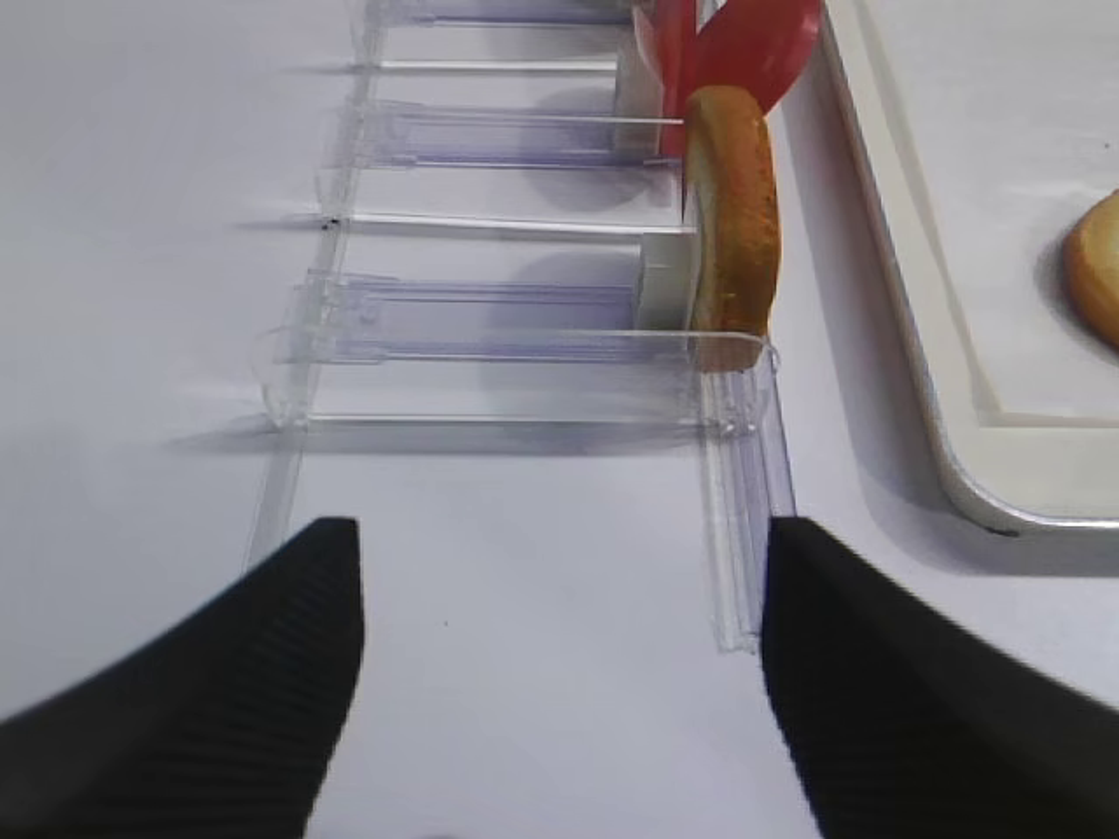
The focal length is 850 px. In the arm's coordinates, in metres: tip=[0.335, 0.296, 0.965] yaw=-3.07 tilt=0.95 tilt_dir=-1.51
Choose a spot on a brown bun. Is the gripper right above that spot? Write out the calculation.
Brown bun: pixel (1093, 243)
Where the gripper would land: (561, 769)
Error right in the image ≈ 0.219 m
Error up in the image ≈ 0.194 m
Image right, in the arm's axes = (cos(yaw), sin(yaw)) = (cos(-3.07), sin(-3.07)) = (-0.997, -0.072)
Image up, in the arm's axes = (-sin(yaw), cos(yaw)) = (0.072, -0.997)
Move = error right * image right + error up * image up = 0.219 * (-0.997, -0.072) + 0.194 * (0.072, -0.997) = (-0.204, -0.209) m
Goal = tip + move = (0.335, 0.296) + (-0.204, -0.209) = (0.131, 0.087) m
Distance to move = sqrt((-0.204)^2 + (-0.209)^2) = 0.292 m
Lined up (within 0.02 m)? 0.292 >= 0.02, so no
